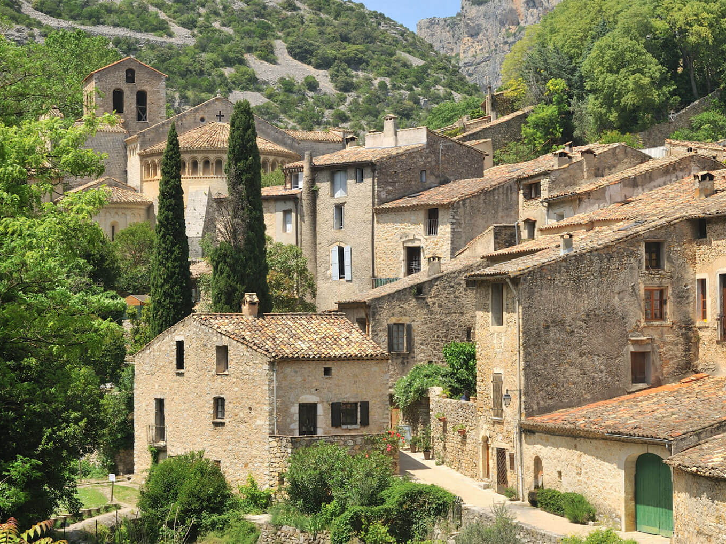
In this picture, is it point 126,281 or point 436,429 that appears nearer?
point 436,429

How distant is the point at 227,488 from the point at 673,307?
15626 mm

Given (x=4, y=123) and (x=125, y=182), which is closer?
(x=4, y=123)

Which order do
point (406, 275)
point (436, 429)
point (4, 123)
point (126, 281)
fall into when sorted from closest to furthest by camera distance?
point (4, 123), point (436, 429), point (406, 275), point (126, 281)

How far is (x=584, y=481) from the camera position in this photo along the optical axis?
31.1 meters

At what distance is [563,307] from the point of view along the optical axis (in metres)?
34.5

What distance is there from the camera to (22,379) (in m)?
28.7

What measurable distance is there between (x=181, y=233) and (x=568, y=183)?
1717cm

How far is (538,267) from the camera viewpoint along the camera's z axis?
3411 centimetres

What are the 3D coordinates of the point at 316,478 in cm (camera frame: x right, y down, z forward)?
(-144, 640, 3496)

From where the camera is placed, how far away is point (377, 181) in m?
52.2

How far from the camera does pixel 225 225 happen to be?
48.8 metres

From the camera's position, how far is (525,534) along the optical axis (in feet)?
96.0

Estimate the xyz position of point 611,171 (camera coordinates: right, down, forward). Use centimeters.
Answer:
(1105, -447, 4973)

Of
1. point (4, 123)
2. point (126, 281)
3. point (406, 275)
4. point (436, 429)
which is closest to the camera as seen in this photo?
point (4, 123)

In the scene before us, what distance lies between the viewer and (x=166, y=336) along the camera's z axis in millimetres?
40787

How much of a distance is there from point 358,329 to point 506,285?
7229mm

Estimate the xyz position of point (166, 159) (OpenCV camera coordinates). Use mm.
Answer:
(-9000, -5140, 51786)

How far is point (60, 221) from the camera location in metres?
23.5

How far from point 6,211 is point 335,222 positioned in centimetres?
3137

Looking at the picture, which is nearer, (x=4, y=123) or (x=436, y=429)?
(x=4, y=123)

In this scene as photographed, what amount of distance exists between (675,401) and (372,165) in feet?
76.9

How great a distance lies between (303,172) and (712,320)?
86.9 feet
